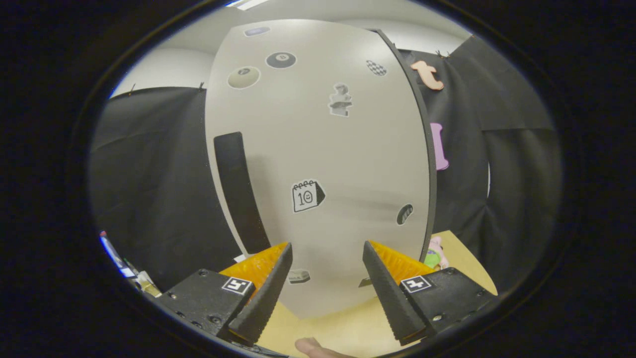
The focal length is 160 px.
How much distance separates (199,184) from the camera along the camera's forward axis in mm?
876

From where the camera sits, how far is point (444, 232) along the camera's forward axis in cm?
66.4

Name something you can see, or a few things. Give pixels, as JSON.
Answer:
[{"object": "desk", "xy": [347, 328]}]

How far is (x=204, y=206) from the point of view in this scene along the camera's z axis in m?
0.898

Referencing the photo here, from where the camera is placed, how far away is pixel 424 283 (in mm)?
67

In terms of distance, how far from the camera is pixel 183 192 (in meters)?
0.765

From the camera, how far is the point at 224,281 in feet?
0.225

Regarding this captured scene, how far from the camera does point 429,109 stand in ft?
2.202

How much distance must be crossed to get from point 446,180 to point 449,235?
0.364m

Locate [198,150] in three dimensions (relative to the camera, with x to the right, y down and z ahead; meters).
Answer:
(-0.865, -0.280, 0.863)

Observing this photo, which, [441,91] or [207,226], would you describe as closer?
[441,91]

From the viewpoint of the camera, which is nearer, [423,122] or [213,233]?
[423,122]

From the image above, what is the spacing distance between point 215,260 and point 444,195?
160.9cm

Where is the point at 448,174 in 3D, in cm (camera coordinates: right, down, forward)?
(73.1, -7.5, 73.9)

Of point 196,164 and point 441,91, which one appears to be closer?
point 441,91

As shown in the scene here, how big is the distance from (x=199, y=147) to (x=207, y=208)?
48.7cm

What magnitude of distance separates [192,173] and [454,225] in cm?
179.8

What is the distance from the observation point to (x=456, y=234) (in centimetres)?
79.8
